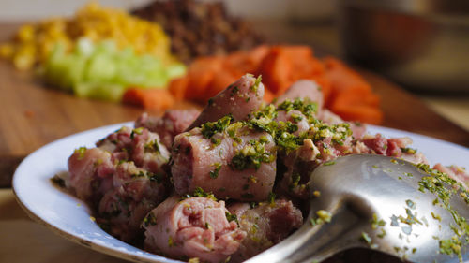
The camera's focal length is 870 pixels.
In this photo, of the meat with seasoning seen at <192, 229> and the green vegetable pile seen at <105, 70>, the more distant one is the green vegetable pile.
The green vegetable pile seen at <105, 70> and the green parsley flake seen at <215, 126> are 28.8 cm apart.
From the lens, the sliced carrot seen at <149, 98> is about 63.1 cm away.
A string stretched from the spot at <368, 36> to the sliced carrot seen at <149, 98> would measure 20.8 cm.
